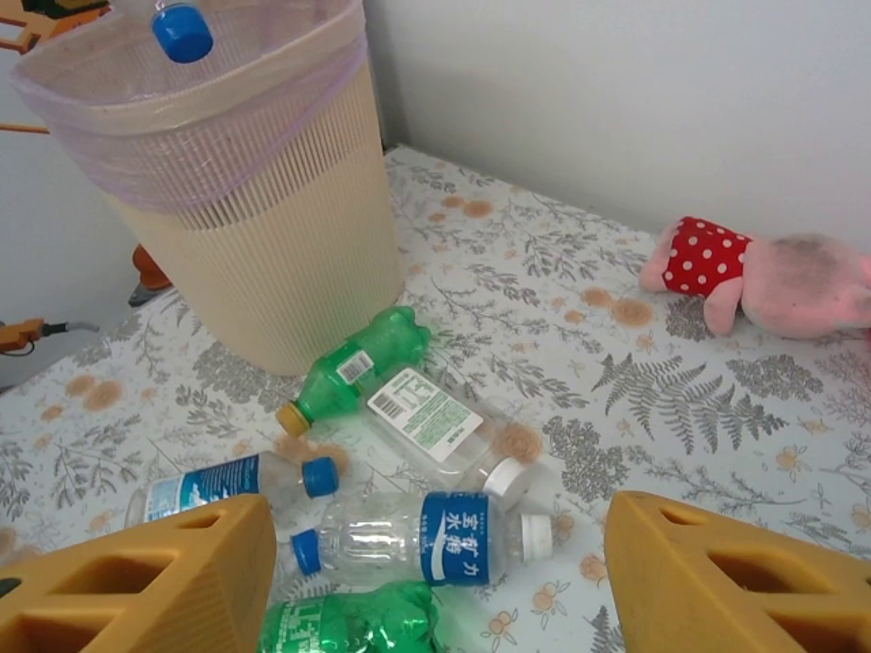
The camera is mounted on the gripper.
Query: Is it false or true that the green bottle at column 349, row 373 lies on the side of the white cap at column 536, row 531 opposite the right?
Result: True
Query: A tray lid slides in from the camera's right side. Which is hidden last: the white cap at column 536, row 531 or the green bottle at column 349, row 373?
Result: The green bottle
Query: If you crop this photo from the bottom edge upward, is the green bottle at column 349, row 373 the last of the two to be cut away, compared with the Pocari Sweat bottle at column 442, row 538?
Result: Yes
